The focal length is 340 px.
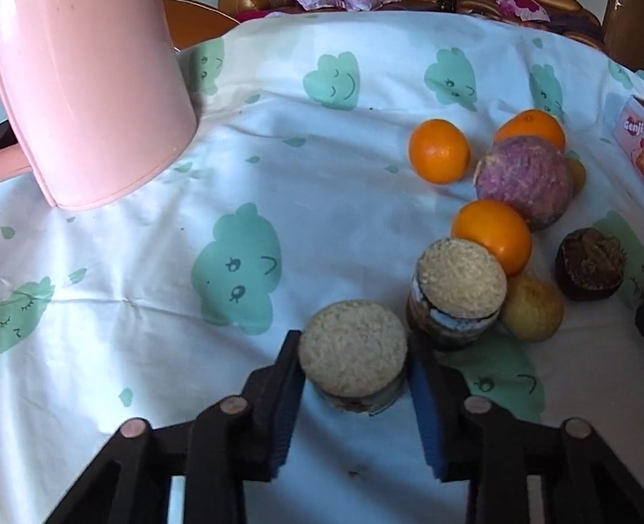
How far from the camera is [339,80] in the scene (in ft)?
0.784

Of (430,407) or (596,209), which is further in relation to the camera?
(596,209)

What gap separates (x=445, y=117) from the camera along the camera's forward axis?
0.733 ft

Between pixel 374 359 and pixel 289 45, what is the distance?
251mm

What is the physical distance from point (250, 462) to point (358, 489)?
0.159ft

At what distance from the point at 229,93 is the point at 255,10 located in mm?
2185

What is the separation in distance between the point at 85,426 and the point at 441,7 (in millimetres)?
3693

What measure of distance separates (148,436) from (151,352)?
0.209 feet

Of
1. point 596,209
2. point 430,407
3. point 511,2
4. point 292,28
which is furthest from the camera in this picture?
point 511,2

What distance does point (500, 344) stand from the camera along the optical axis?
11.8 cm

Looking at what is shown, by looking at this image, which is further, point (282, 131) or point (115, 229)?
point (282, 131)

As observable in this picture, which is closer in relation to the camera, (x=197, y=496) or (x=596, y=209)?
(x=197, y=496)

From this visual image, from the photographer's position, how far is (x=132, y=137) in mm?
188

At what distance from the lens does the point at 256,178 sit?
0.184 m

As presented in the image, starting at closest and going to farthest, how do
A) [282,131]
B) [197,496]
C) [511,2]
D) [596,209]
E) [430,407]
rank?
[197,496] < [430,407] < [596,209] < [282,131] < [511,2]

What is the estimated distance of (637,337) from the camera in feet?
0.353

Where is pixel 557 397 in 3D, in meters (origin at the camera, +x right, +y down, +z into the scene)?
(0.089, 0.054, 0.101)

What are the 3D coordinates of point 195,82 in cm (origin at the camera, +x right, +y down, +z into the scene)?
(-11.6, -15.8, 26.1)

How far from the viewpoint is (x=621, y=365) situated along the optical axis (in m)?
0.102

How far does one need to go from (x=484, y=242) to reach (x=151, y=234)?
163 millimetres

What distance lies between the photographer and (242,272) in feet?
0.488

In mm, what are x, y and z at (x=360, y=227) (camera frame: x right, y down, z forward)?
(18, -16, 160)

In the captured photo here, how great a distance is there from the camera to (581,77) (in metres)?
0.216
